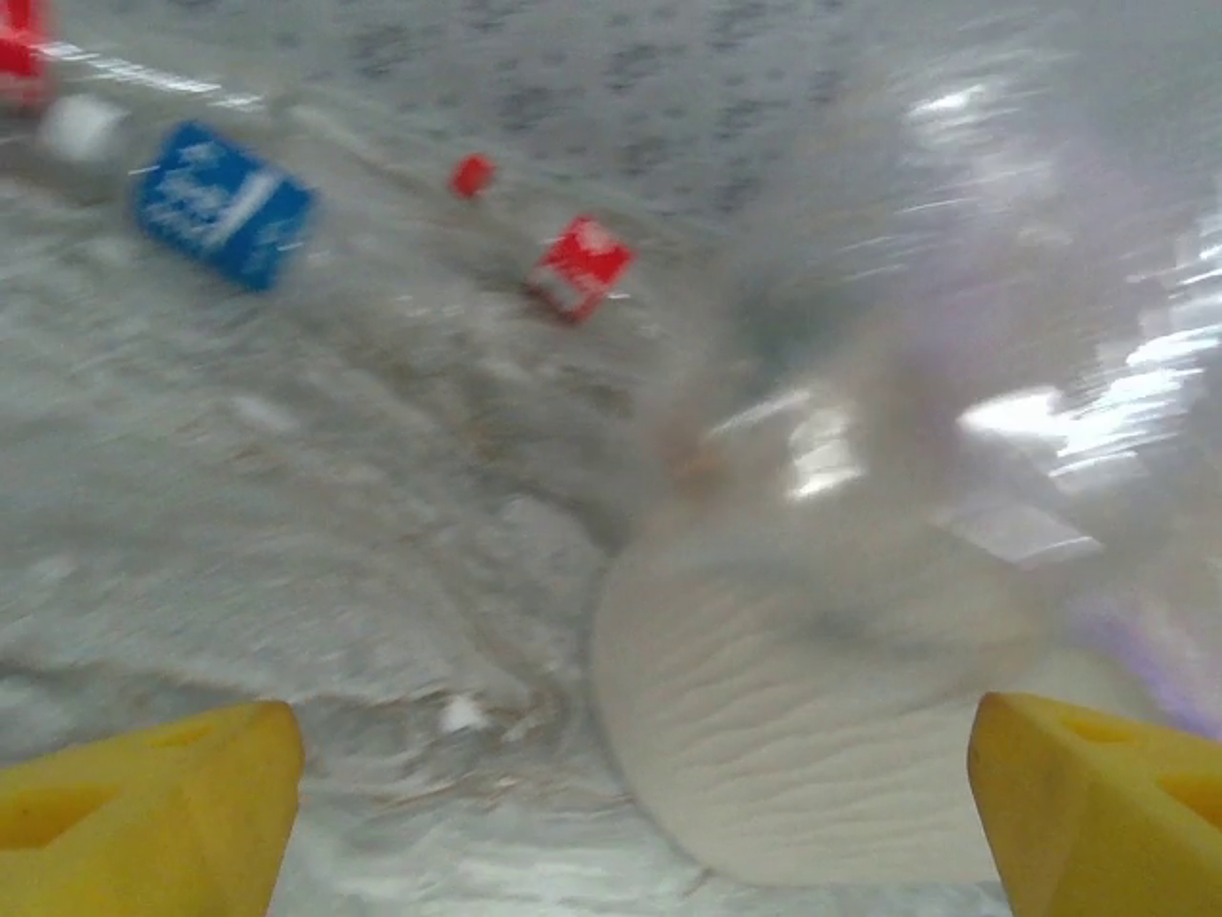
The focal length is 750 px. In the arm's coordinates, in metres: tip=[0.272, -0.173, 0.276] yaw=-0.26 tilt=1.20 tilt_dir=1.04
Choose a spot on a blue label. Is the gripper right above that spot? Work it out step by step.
Blue label: pixel (214, 201)
Spot straight below the gripper: below the picture
Offset right in the picture ≈ -0.107 m
Offset up in the picture ≈ 0.288 m
Picture right, in the arm's axes = (cos(yaw), sin(yaw)) = (cos(-0.26), sin(-0.26)) = (0.966, -0.257)
Picture up, in the arm's axes = (-sin(yaw), cos(yaw)) = (0.257, 0.966)
Move = offset right × picture right + offset up × picture up = -0.107 × (0.966, -0.257) + 0.288 × (0.257, 0.966) = (-0.029, 0.306) m
New position = tip + move = (0.272, -0.173) + (-0.029, 0.306) = (0.243, 0.133) m
Length of the move = √((-0.029)² + 0.306²) = 0.307 m
Lined up (within 0.02 m)? 0.307 ≥ 0.02, so no
